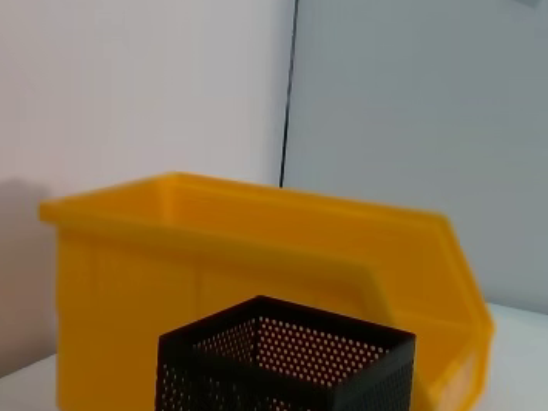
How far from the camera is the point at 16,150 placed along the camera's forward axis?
56.9cm

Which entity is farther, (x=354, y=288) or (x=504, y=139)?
(x=504, y=139)

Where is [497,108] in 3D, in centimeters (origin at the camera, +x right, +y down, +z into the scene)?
(18.7, -8.1, 79.2)

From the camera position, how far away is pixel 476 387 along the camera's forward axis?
522 mm

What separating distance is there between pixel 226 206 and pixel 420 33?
0.311m

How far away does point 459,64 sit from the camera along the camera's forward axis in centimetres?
79.9

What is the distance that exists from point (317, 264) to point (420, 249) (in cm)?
13.1

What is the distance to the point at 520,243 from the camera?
0.801m

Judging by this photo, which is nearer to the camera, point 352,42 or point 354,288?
point 354,288

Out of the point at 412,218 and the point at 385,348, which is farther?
the point at 412,218

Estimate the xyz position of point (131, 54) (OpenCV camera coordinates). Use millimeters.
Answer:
(-99, -105, 651)

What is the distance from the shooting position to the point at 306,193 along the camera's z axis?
565mm

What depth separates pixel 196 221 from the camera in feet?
1.948

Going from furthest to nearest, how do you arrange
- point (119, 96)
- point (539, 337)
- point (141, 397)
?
point (539, 337) > point (119, 96) > point (141, 397)

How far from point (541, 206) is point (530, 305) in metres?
0.085

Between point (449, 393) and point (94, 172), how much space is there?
0.976 ft

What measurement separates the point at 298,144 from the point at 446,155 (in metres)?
0.138

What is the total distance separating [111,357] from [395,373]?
0.196 metres

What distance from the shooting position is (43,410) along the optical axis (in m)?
0.525

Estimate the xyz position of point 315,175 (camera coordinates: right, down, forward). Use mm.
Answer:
(38, -28, 866)

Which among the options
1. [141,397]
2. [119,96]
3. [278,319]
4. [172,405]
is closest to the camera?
[172,405]

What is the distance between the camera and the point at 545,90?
0.775 metres

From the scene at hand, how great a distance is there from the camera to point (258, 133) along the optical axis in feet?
2.718
